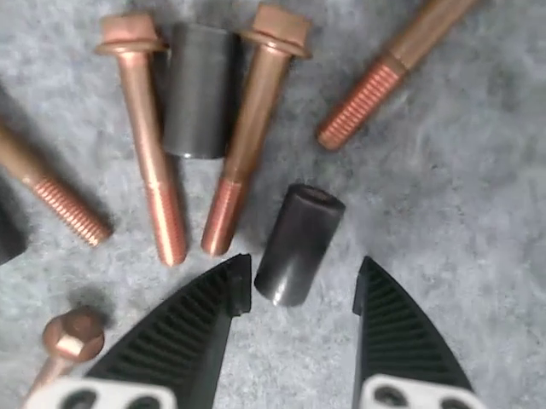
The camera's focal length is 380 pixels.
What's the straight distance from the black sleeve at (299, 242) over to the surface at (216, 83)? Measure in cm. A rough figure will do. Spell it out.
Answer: Five centimetres
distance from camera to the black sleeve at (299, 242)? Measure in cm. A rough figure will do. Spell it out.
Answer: Eleven centimetres
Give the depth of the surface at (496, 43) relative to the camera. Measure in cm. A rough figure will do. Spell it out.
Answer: Eleven centimetres
